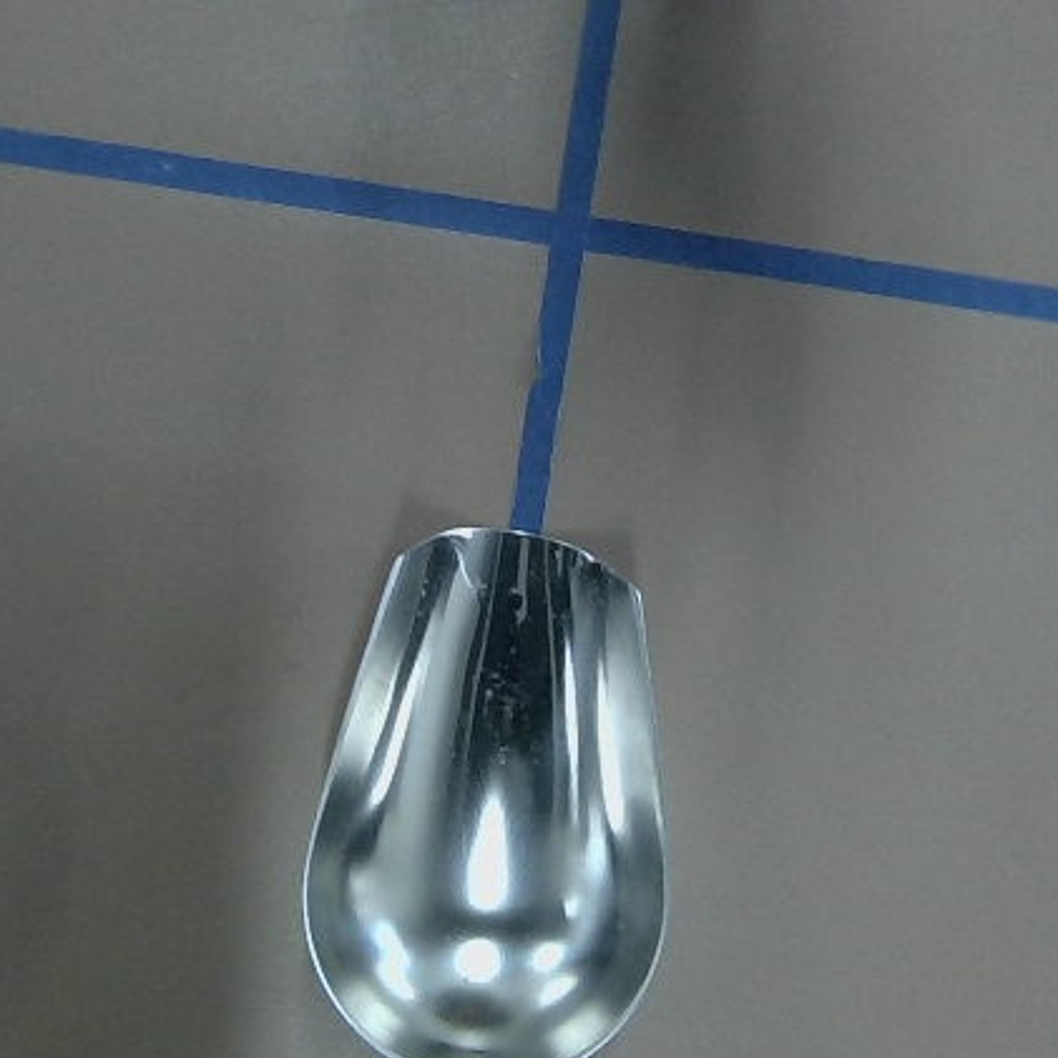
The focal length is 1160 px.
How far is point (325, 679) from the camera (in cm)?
34.5
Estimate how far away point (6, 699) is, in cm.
34.2
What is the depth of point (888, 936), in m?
0.352
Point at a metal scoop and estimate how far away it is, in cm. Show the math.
Position in the image: (488, 835)
Edges: (307, 867), (662, 867)
Size in pixels = 662 - 307 = 355 px
Physical size: about 9.8 cm
Distance = focal length * physical size / size in pixels = 1160 * 9.8 / 355 = 32.0 cm
